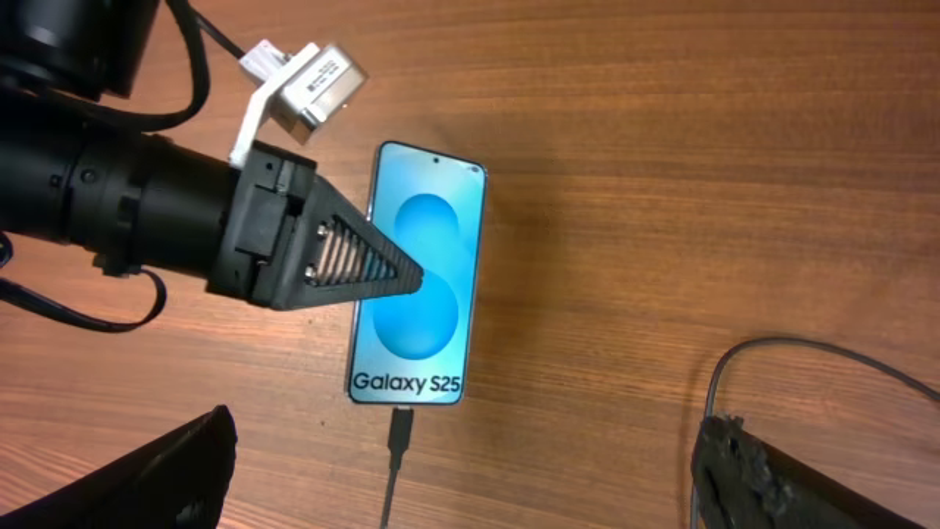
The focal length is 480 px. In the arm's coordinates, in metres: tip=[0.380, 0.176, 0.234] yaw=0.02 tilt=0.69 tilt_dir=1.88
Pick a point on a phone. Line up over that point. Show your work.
Phone: pixel (409, 343)
Going straight down, the gripper lands at: (550, 393)
Gap right in the picture ≈ -0.068 m
Gap up in the picture ≈ 0.028 m
Picture right, in the arm's axes = (cos(yaw), sin(yaw)) = (cos(0.02), sin(0.02)) = (1.000, 0.020)
Picture up, in the arm's axes = (-sin(yaw), cos(yaw)) = (-0.020, 1.000)
Move = gap right × picture right + gap up × picture up = -0.068 × (1.000, 0.020) + 0.028 × (-0.020, 1.000) = (-0.069, 0.027) m
Goal = tip + move = (0.380, 0.176) + (-0.069, 0.027) = (0.311, 0.203) m
Length of the move = √((-0.069)² + 0.027²) = 0.074 m
Already lined up (within 0.02 m)? 0.074 ≥ 0.02, so no
